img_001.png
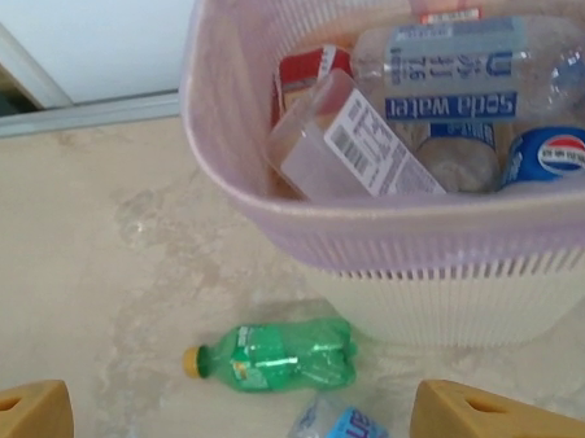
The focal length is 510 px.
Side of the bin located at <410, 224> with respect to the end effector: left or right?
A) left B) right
B
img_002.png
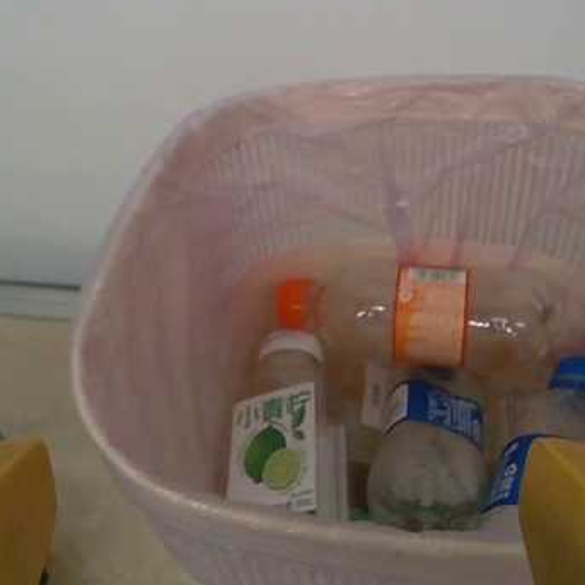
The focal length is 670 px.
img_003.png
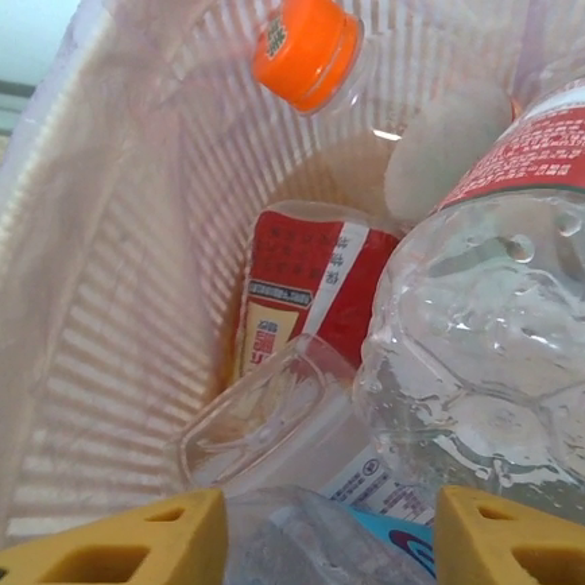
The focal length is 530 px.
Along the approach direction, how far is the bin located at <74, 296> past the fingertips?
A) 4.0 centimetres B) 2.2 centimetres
A
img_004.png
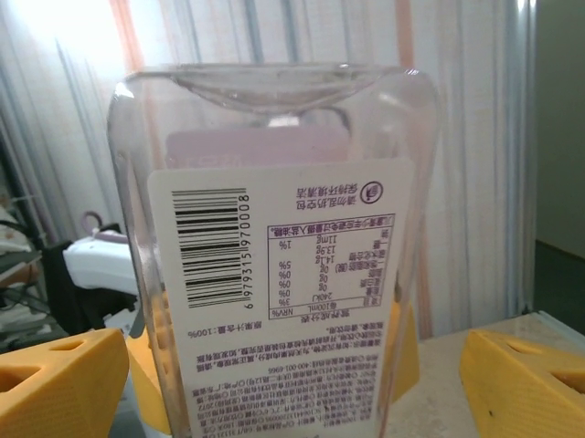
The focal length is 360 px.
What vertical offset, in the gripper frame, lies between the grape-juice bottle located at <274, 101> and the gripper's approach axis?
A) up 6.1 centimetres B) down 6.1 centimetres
A
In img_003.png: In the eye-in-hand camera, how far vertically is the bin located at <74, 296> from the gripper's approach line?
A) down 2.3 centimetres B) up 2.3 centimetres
B
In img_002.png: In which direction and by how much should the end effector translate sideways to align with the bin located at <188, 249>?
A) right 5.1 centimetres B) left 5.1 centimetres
B
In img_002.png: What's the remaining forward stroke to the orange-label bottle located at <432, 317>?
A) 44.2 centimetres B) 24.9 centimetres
B
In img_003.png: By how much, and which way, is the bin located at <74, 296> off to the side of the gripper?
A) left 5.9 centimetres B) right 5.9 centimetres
A
